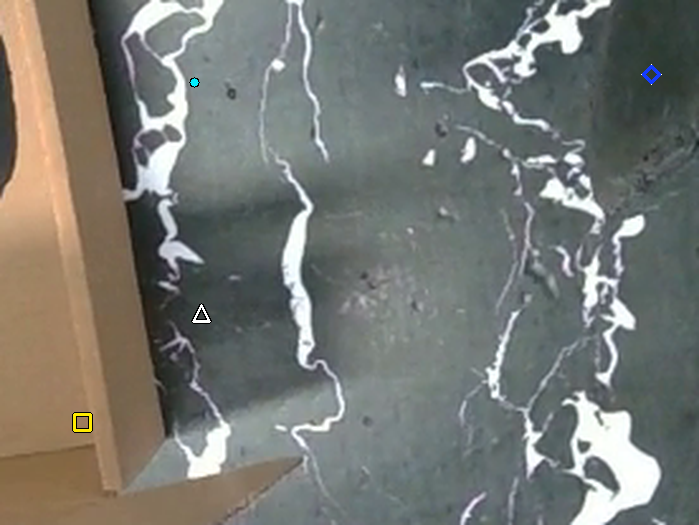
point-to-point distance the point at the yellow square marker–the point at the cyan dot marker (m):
0.112
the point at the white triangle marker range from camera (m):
0.340
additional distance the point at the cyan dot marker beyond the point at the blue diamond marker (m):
0.208
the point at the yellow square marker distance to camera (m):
0.343
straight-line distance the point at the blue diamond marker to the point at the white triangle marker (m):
0.231
